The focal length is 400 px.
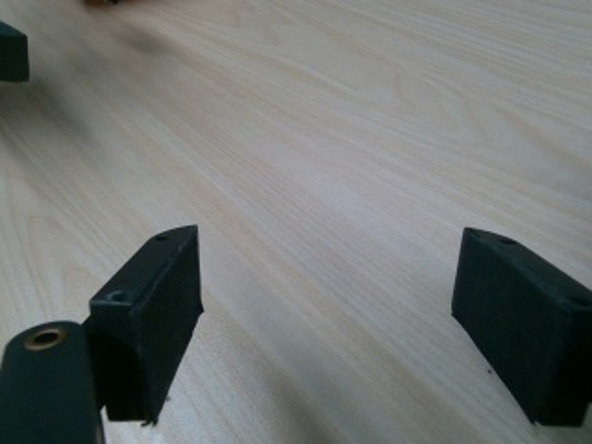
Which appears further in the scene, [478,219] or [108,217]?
[108,217]

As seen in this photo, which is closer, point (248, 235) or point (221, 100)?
point (248, 235)

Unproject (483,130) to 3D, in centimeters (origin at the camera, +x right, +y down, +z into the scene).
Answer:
(8.3, -4.1, 17.9)

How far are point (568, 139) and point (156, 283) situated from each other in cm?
17.6

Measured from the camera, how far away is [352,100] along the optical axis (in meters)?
0.204

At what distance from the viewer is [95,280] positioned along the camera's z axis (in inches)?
6.25

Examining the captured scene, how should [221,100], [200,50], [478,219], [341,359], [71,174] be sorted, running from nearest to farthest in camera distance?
[341,359], [478,219], [71,174], [221,100], [200,50]

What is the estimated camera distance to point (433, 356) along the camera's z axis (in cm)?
12.5

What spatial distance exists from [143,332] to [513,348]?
6.9 centimetres

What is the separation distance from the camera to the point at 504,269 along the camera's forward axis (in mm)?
81

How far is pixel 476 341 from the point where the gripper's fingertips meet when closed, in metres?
0.045

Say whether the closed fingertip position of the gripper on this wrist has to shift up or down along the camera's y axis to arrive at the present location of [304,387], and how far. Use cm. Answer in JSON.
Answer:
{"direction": "down", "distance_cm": 4.5}

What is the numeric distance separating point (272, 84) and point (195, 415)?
0.555 feet

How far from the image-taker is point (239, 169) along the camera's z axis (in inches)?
7.31

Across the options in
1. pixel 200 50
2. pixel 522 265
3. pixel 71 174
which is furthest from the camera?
pixel 200 50

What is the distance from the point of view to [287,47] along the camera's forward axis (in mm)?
243

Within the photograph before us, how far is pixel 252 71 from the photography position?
0.233 metres

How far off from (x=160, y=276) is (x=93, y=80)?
0.229 meters

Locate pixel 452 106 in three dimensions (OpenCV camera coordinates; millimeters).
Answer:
(74, -55, 192)

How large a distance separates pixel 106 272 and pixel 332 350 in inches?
3.76

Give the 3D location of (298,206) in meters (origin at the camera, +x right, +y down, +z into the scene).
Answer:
(0.001, -0.007, 0.168)

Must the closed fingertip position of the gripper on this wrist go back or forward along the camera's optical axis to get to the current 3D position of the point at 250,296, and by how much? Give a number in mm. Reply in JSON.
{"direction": "forward", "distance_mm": 33}

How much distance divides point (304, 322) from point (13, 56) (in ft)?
0.527

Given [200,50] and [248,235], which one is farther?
[200,50]

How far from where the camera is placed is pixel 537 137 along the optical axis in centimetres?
17.2

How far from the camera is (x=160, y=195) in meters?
0.182

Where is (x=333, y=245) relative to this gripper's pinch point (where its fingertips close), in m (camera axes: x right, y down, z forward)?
(0.008, 0.002, 0.041)
